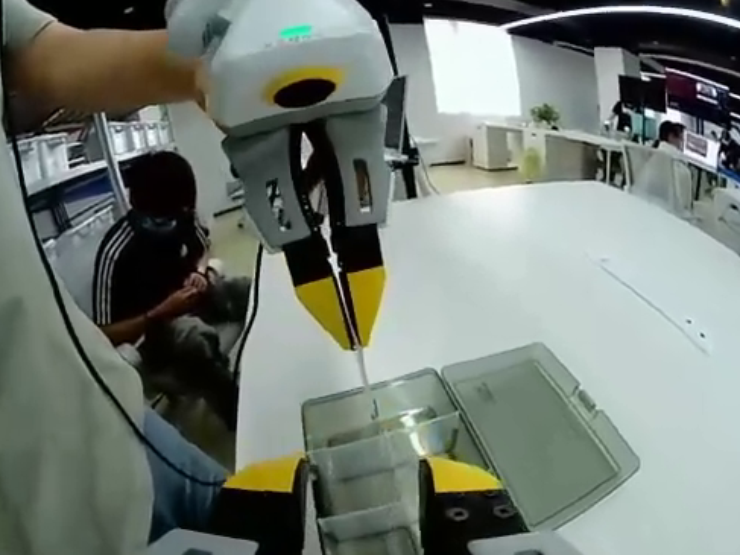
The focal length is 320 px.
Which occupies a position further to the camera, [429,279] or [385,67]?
[429,279]

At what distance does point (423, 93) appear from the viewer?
4.025m

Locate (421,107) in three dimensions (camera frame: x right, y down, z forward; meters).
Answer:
(0.760, -2.465, 4.122)

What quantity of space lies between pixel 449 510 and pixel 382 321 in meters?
0.333

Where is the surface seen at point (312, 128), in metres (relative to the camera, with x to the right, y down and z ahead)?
(-0.029, -0.079, 0.155)

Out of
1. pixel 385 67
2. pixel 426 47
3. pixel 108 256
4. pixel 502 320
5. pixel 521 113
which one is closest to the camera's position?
pixel 385 67

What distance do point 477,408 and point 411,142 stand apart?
901mm

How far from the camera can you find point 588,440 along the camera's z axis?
19.4 centimetres

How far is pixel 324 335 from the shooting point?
393 millimetres

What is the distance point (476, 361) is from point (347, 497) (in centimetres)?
16.2

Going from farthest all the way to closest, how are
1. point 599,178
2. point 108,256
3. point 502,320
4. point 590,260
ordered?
point 599,178
point 108,256
point 590,260
point 502,320

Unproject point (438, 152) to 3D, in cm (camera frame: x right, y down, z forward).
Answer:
(102.8, -188.0, 448.9)

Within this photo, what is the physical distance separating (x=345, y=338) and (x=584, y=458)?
21.2 centimetres

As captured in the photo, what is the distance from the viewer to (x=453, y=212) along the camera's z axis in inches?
29.08

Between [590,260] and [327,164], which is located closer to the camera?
[327,164]

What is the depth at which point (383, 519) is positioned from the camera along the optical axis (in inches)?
6.45

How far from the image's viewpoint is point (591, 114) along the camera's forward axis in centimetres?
423.9

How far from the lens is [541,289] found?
0.416 meters

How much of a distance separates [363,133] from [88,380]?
255 mm

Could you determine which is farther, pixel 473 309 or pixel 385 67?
pixel 473 309

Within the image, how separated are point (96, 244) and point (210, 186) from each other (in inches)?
133.30

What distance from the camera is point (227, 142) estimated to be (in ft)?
0.449

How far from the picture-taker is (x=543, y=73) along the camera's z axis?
394.7 cm
